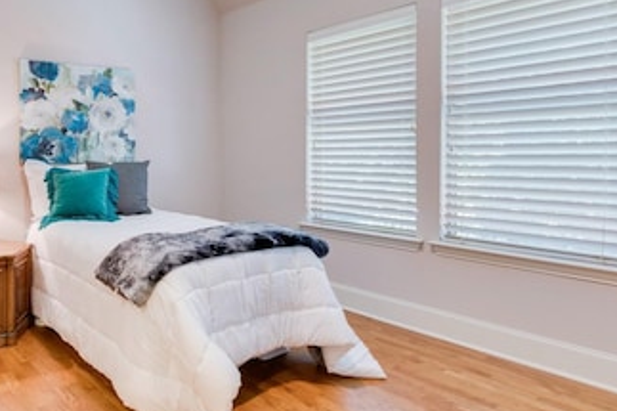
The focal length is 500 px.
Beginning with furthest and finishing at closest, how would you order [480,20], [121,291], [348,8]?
[348,8]
[480,20]
[121,291]

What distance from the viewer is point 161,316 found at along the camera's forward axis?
2.01 metres

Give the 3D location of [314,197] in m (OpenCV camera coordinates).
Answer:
(0.00, -0.07, 4.11)

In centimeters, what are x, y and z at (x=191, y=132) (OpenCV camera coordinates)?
(-108, -66, 442)

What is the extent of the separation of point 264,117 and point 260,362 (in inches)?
87.2

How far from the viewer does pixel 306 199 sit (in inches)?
162

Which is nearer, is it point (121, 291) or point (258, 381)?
point (121, 291)

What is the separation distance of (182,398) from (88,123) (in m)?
2.41

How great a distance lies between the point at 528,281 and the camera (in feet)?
9.99

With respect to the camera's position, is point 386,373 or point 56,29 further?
point 56,29

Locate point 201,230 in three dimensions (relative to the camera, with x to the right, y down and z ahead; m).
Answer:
(-0.57, 0.13, 2.58)

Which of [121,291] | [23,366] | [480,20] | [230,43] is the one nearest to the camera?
[121,291]

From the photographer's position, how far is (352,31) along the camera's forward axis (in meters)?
3.69

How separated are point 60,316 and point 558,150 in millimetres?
2796

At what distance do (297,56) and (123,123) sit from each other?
151 cm

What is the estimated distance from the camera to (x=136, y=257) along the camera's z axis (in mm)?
2143

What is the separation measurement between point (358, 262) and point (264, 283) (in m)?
1.50

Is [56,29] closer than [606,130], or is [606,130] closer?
[606,130]

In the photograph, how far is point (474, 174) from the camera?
3231 mm

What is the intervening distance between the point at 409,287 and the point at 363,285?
1.16 ft

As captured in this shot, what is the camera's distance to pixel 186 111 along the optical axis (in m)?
4.35

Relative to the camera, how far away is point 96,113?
3613mm

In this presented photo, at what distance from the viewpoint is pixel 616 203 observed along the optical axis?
2.79 metres
